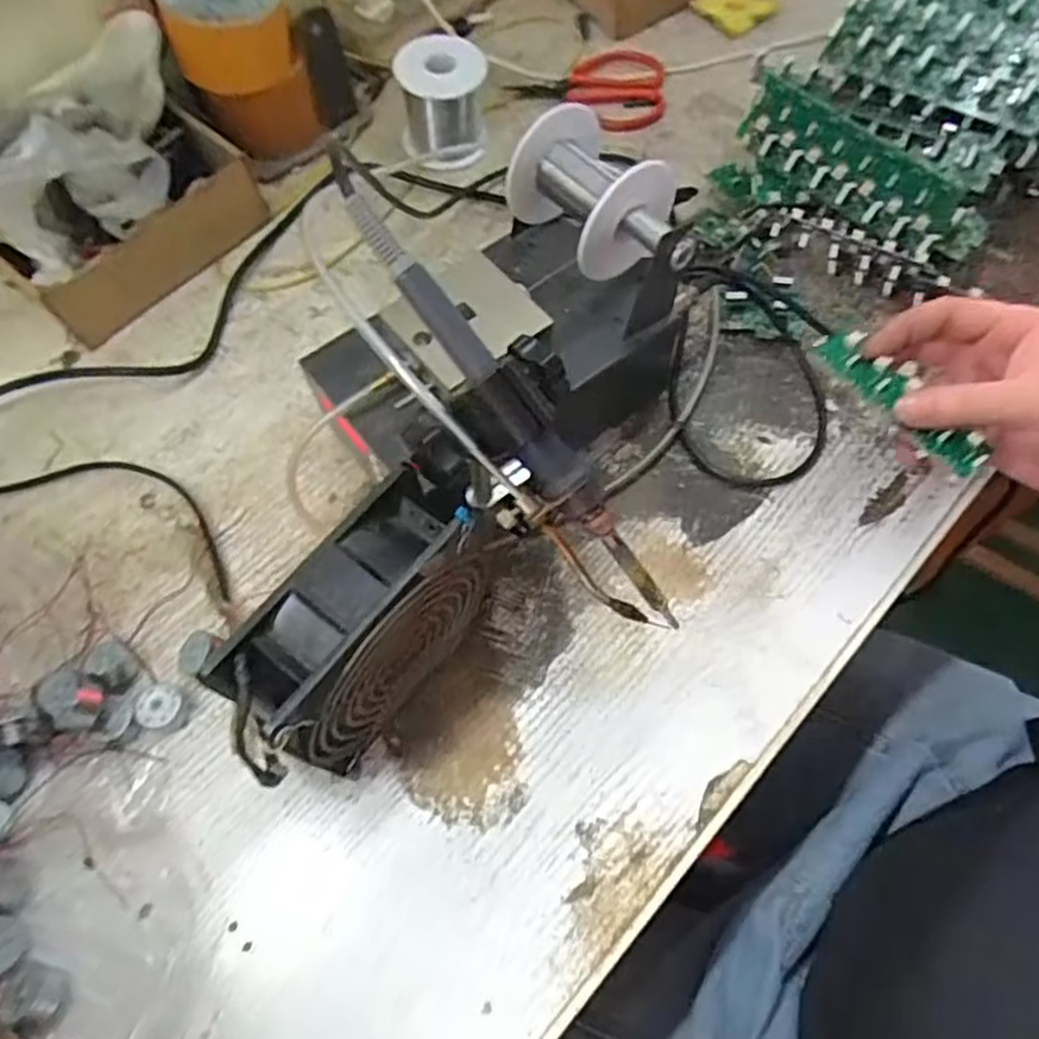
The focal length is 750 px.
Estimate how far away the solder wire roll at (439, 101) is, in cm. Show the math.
Edges: (439, 33), (439, 170)
Real size ≈ 10.0 cm
Size in the image = 170 - 33 = 137 px
Depth = focal length × real size / size in the image = 750 × 10.0 / 137 = 54.7 cm
